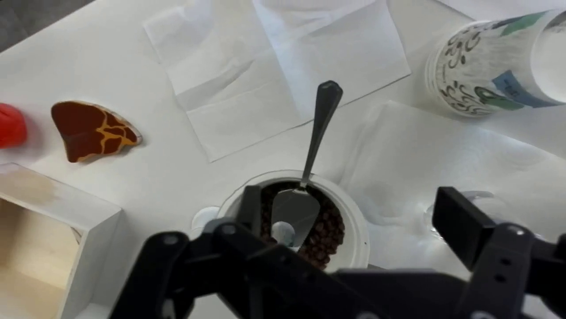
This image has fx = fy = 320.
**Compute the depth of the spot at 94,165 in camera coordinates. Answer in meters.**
Approximately 0.364 meters.

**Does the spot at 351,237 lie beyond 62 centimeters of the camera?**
no

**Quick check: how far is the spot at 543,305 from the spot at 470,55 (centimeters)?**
Just about 30.8 centimeters.

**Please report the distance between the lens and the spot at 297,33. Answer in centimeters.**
I'd estimate 32.7 centimeters.

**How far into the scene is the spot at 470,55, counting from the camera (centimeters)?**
The depth is 26.3 centimeters.

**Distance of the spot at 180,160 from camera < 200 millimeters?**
no

